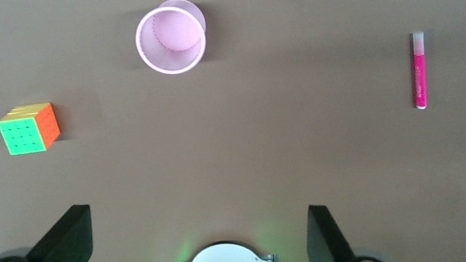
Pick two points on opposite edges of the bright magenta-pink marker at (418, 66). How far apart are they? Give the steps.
Real size ~ 12.8 cm
Edges: (418, 31), (420, 108)
Size in pixels = sqrt((420 - 418)**2 + (108 - 31)**2) = 77 px
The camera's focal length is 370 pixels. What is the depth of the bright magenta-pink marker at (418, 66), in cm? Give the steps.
Distance from the camera = focal length * real size / size in pixels = 370 * 12.8 / 77 = 61.5 cm
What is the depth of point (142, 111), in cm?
61.3
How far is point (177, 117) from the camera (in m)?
0.62
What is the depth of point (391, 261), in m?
0.73
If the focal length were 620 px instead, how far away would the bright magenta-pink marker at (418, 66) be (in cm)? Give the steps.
Distance from the camera = focal length * real size / size in pixels = 620 * 12.8 / 77 = 103.1 cm
